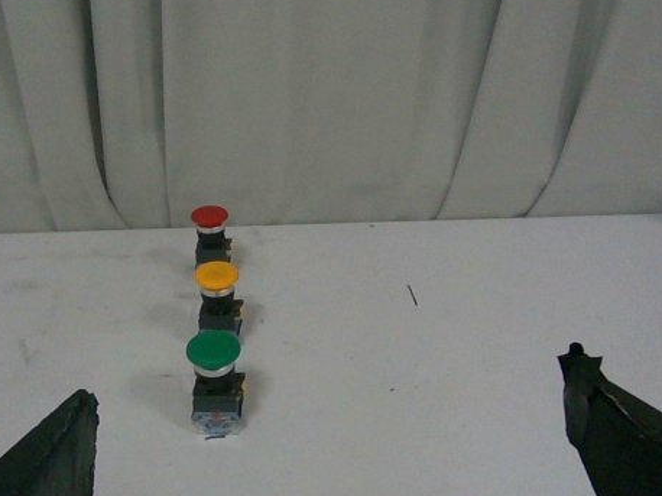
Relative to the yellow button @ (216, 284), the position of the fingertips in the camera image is lower.
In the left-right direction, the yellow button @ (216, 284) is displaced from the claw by 48 mm left.
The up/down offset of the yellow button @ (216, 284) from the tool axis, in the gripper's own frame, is 186 mm down.
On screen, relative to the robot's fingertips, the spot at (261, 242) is higher.
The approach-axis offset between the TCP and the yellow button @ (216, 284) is 331 mm.
